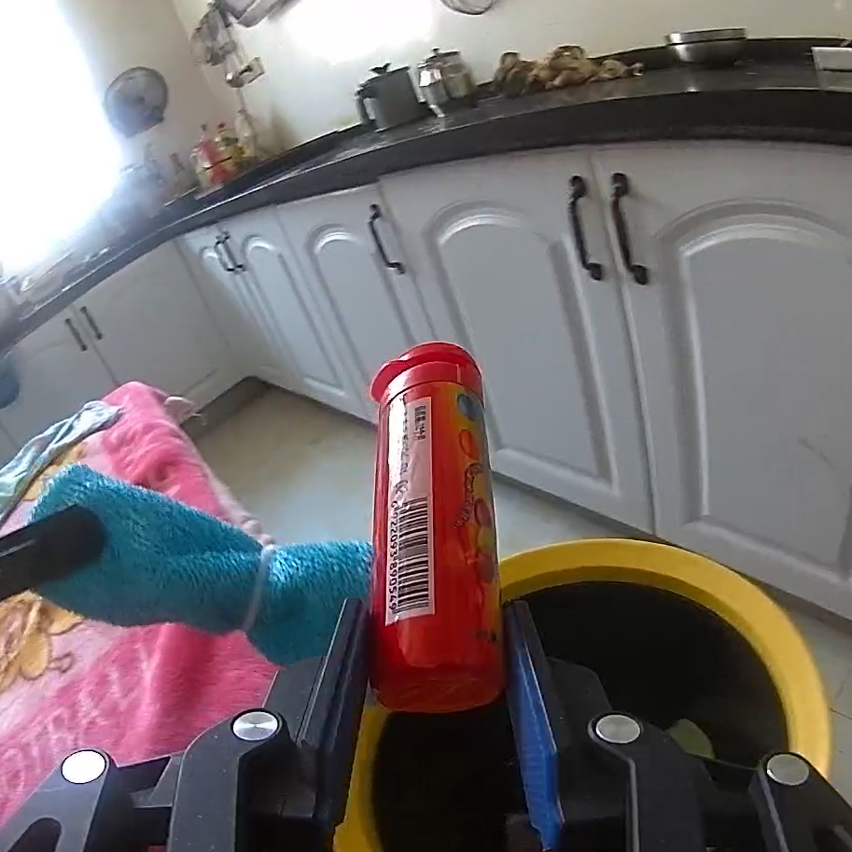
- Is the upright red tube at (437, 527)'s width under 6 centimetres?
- Yes
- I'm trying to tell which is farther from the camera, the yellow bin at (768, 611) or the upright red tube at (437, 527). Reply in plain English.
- From the camera's viewpoint, the farther of the yellow bin at (768, 611) and the upright red tube at (437, 527) is the yellow bin.
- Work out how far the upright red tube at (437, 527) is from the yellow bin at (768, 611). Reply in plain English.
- A string stretched from the upright red tube at (437, 527) to the yellow bin at (768, 611) would measure 24.9 centimetres.
